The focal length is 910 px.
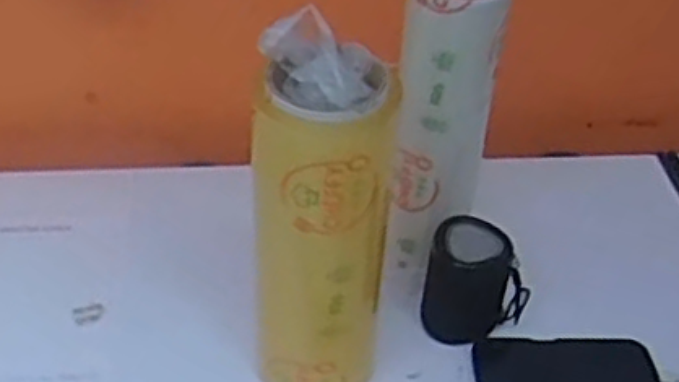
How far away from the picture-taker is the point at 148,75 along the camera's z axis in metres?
1.03

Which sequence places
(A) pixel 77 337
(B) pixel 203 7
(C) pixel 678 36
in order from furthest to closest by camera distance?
(C) pixel 678 36, (B) pixel 203 7, (A) pixel 77 337

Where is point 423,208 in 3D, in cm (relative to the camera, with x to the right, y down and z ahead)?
(8.1, 1.8, 89.4)

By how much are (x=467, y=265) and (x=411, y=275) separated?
9.9cm

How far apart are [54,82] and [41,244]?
0.20 meters

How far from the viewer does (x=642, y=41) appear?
1.16 metres

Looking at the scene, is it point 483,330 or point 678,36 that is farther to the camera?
point 678,36

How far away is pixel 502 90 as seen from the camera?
1.21 m

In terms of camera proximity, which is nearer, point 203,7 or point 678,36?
point 203,7

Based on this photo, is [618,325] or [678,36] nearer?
[618,325]

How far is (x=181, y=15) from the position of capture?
3.198 feet

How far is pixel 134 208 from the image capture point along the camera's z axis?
0.99m

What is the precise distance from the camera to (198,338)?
2.800 feet

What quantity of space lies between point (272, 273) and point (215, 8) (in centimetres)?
37.4

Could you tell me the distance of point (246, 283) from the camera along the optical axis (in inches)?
34.73

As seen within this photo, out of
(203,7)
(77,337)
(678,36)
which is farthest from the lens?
(678,36)

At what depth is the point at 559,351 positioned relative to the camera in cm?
87.9

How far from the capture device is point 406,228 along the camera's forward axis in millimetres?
913

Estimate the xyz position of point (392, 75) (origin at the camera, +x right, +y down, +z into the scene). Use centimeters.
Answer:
(3.8, -8.2, 65.5)

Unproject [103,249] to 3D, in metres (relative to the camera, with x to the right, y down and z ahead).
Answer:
(-0.245, 0.061, 0.941)

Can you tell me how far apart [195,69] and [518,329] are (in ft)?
1.48

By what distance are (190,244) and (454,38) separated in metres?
0.35
